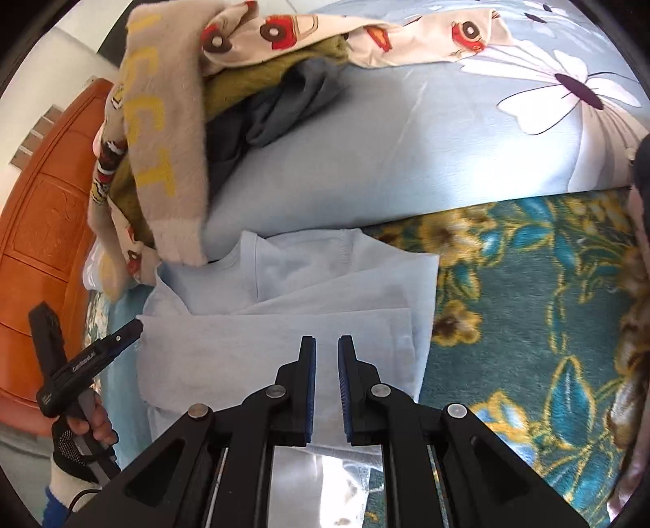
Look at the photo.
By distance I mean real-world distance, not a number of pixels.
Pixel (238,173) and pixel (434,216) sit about 0.179 m from each other.
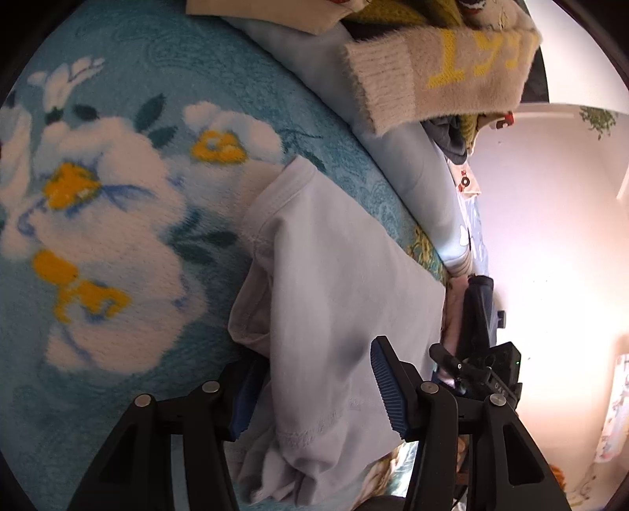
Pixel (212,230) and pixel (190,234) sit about 0.011 m from each other.
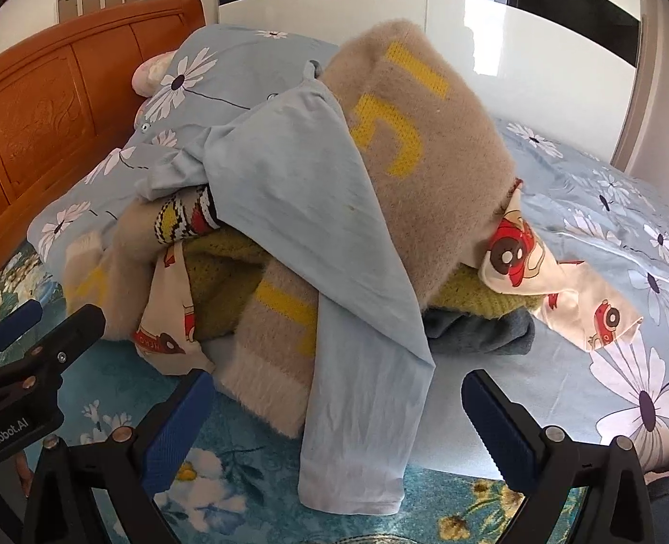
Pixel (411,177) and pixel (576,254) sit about 0.365 m from each other.
